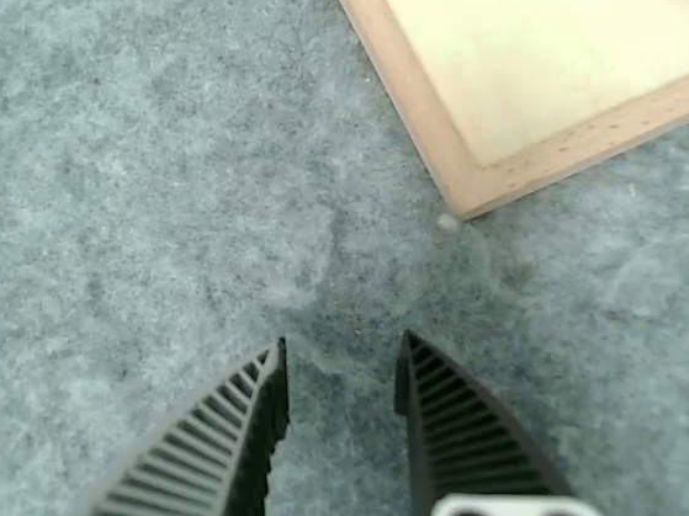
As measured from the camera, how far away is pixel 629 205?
132 millimetres

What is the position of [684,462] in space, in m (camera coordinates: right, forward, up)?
(0.073, 0.118, -0.044)

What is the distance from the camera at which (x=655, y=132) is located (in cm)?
13.4

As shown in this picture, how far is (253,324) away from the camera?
137 millimetres

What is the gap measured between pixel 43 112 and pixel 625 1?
0.158m

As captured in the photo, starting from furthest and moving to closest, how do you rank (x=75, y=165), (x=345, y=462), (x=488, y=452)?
(x=75, y=165)
(x=345, y=462)
(x=488, y=452)

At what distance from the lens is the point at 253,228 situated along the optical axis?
143mm

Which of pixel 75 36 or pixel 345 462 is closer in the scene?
pixel 345 462

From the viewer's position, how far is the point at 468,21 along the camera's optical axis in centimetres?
14.5

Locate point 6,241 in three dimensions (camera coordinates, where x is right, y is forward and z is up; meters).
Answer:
(-0.092, 0.152, 0.004)

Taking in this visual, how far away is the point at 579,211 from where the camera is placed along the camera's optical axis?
5.25 inches

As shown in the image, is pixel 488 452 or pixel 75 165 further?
pixel 75 165

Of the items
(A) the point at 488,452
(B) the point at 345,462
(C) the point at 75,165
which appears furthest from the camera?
(C) the point at 75,165

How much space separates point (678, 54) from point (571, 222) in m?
0.049

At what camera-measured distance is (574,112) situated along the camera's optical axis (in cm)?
13.7

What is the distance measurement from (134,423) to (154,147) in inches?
2.86

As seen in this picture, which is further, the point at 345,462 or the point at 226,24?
the point at 226,24

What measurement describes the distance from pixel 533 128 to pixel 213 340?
0.094 m

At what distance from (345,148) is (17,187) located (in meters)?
0.092

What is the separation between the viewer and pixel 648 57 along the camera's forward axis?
0.137 m

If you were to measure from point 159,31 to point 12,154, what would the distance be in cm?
5.4

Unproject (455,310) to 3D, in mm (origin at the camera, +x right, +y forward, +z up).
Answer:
(26, 132, -13)

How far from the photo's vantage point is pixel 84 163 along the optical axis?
0.506ft
